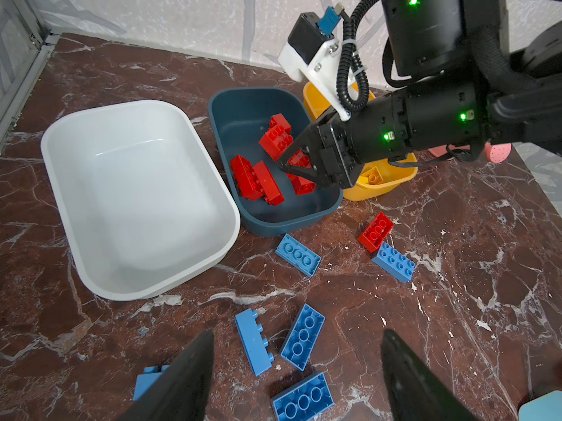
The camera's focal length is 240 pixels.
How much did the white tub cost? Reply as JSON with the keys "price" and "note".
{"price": null, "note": "The photo doesn't show what the tub cost."}
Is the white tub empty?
Yes, it's empty.
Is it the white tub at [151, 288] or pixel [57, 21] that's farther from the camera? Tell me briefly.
It would be pixel [57, 21].
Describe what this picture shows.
A black robot arm reaches over tubs on a brown marble-patterned surface, with red and blue toy bricks in and around them.
